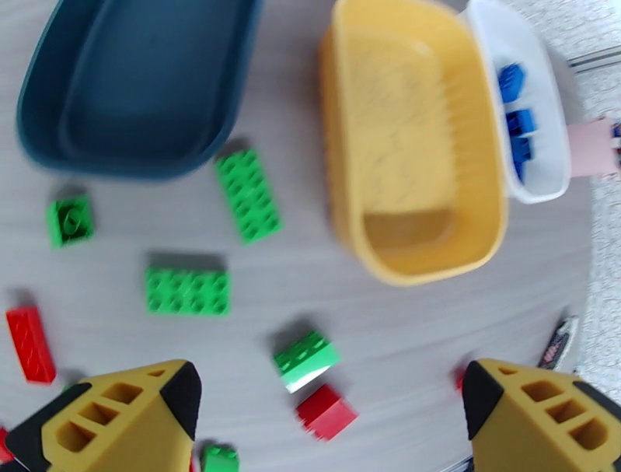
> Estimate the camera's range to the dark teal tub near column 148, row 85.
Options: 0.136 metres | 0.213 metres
0.213 metres
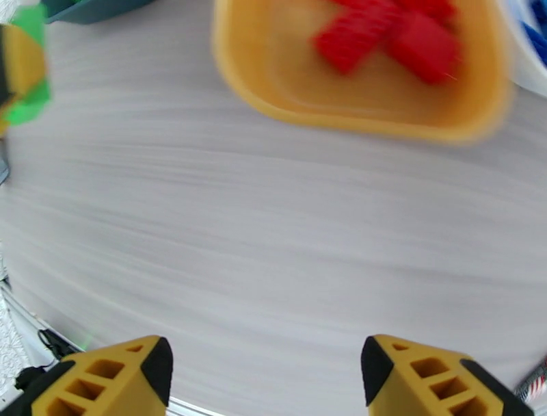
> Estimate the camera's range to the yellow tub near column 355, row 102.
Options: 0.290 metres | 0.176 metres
0.176 metres
